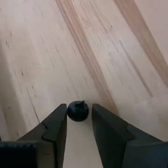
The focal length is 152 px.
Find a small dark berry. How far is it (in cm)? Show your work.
Location: (77, 111)
Opposite edges: (77, 100), (78, 121)
Size in the image = √((78 − 77)² + (121 − 100)²) = 21 px
Real size ≈ 1.4 cm
Distance from the camera = focal length × real size / size in the image = 152 × 1.4 / 21 = 10.1 cm
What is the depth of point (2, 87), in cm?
13.0
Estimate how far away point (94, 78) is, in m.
0.114
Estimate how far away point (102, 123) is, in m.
0.082
